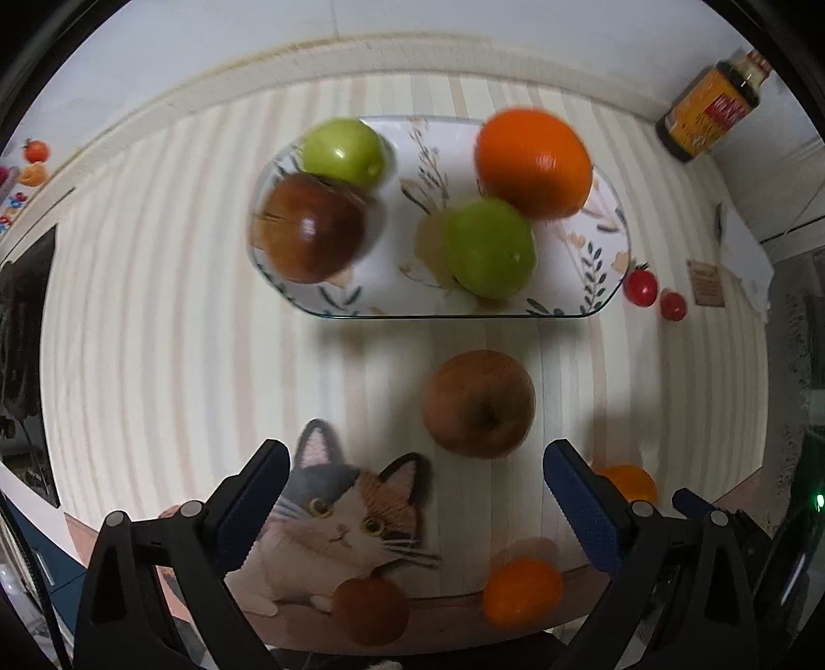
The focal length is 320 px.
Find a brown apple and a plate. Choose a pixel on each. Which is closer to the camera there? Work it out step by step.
Brown apple: pixel (479, 402), depth: about 14.4 cm
Plate: pixel (609, 288), depth: about 18.7 cm
Depths: 14.4 < 18.7
Answer: brown apple
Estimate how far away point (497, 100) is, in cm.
22.7
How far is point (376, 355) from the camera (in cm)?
20.3
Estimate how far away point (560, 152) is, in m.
0.143
